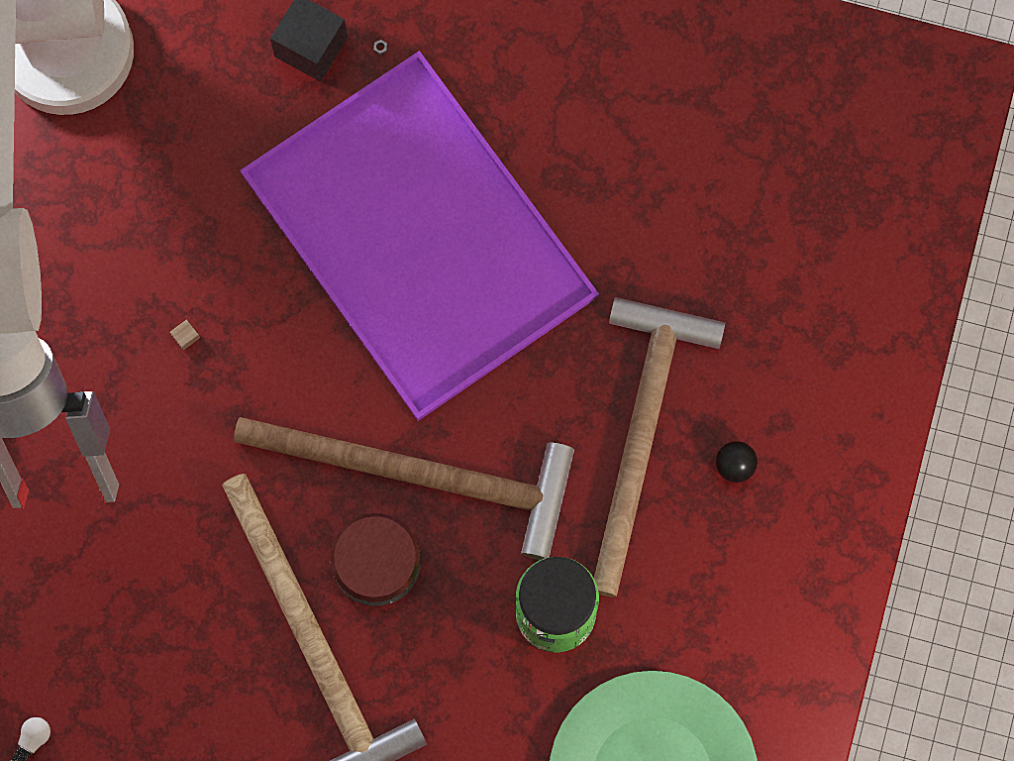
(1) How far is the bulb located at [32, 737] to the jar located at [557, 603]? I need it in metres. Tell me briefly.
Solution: My estimate is 0.5 m.
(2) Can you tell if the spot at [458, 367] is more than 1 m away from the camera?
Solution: yes
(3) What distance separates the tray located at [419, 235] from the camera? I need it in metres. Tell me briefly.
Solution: Estimated at 2.7 m.
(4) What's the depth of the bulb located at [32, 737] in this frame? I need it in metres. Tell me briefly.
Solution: About 2.6 m from the camera.
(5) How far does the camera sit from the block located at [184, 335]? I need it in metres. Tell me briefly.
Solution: Maybe 2.7 m.
